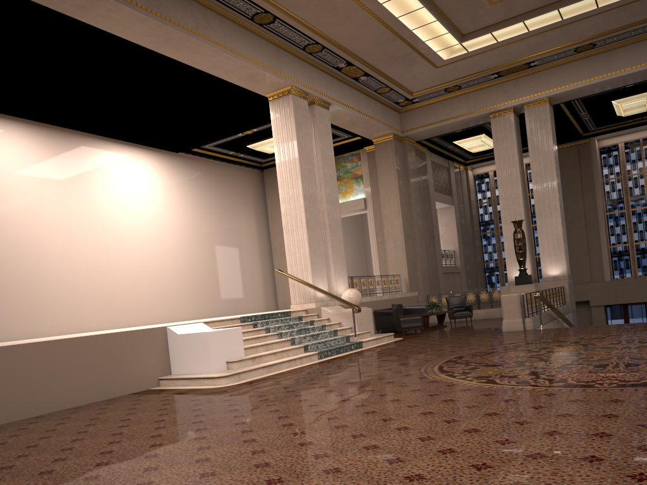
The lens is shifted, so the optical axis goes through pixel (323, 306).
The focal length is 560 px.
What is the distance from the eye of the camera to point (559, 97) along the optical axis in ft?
54.1

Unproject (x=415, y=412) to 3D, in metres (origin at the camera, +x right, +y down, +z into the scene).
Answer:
(0.82, 0.95, 4.98)

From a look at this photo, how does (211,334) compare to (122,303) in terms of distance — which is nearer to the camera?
(211,334)

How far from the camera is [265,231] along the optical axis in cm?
2133

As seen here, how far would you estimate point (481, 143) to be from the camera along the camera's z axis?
67.9ft

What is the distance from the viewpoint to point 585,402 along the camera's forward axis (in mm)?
4651

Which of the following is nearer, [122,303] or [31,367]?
[31,367]

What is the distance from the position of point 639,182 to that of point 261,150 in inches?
579

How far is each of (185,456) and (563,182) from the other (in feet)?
72.1

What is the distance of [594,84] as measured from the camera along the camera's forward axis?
51.4 ft

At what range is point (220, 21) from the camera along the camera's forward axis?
11313 millimetres

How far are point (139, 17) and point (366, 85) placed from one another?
316 inches

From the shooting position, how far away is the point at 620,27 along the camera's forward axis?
14.4 metres

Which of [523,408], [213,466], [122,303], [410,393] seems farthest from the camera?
[122,303]

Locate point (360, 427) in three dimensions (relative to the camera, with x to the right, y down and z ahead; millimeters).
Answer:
(309, 1011, 4654)

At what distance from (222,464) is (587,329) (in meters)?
8.85

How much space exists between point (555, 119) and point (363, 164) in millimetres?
6578

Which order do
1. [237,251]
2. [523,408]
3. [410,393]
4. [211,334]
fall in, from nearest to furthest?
[523,408] < [410,393] < [211,334] < [237,251]

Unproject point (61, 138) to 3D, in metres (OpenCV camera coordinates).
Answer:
(-6.80, -4.36, 14.44)

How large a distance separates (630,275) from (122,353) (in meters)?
20.4

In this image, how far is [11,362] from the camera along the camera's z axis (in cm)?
711

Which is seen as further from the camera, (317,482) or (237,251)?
(237,251)

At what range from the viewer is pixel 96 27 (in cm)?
985
